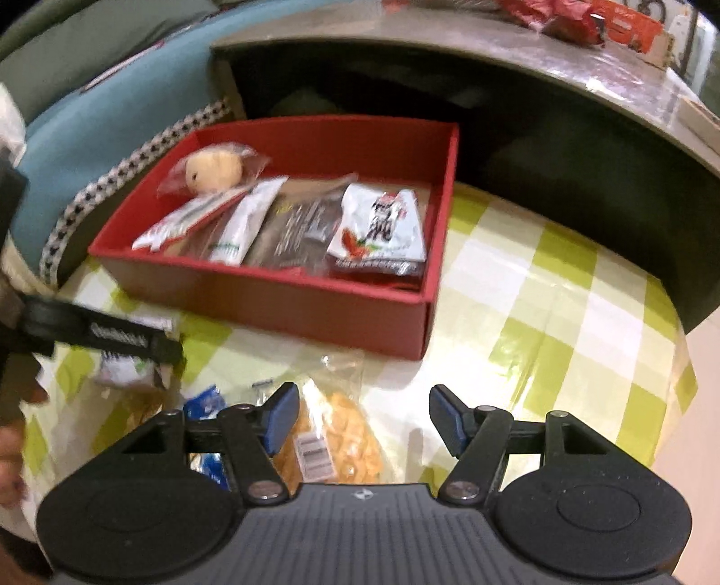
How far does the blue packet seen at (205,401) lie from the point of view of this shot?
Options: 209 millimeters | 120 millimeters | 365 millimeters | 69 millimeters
209 millimeters

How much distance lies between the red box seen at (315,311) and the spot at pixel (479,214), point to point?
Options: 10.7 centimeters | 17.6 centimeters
17.6 centimeters

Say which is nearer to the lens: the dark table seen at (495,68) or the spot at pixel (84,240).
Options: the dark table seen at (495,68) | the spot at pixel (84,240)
the dark table seen at (495,68)

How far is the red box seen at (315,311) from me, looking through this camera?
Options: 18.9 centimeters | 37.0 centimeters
18.9 centimeters

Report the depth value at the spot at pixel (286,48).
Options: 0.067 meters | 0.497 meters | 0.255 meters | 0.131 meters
0.255 meters

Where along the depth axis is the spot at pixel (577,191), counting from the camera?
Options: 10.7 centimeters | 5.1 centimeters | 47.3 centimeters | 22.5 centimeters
22.5 centimeters

